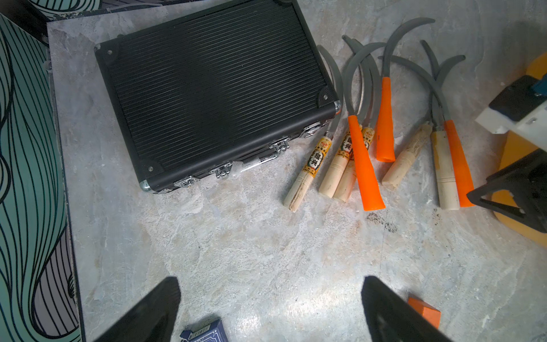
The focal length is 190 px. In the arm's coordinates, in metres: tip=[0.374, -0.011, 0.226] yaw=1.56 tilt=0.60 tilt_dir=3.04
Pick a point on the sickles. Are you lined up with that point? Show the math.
Sickles: at (367, 166)
Where the gripper would land if lowered vertically: (262, 225)
Error right in the picture ≈ 0.157 m
Error up in the picture ≈ 0.086 m
Picture right, in the arm's axes = (cos(yaw), sin(yaw)) = (cos(1.56), sin(1.56)) = (0.011, 1.000)
Picture up, in the arm's axes = (-sin(yaw), cos(yaw)) = (-1.000, 0.011)
Move = error right * picture right + error up * picture up = 0.157 * (0.011, 1.000) + 0.086 * (-1.000, 0.011) = (-0.084, 0.158) m
Target = tip + move = (0.374, -0.011) + (-0.084, 0.158) = (0.290, 0.147) m
Length of the move = sqrt((-0.084)^2 + 0.158^2) = 0.179 m
Lined up (within 0.02 m)? 0.179 >= 0.02, so no
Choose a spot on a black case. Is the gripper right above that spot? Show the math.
Black case: at (213, 89)
Where the gripper would land if lowered vertically: (262, 225)
Error right in the picture ≈ -0.070 m
Error up in the picture ≈ 0.180 m
Picture right, in the arm's axes = (cos(yaw), sin(yaw)) = (cos(1.56), sin(1.56)) = (0.011, 1.000)
Picture up, in the arm's axes = (-sin(yaw), cos(yaw)) = (-1.000, 0.011)
Move = error right * picture right + error up * picture up = -0.070 * (0.011, 1.000) + 0.180 * (-1.000, 0.011) = (-0.181, -0.068) m
Target = tip + move = (0.374, -0.011) + (-0.181, -0.068) = (0.193, -0.079) m
Length of the move = sqrt((-0.181)^2 + (-0.068)^2) = 0.193 m
Lined up (within 0.02 m)? 0.193 >= 0.02, so no
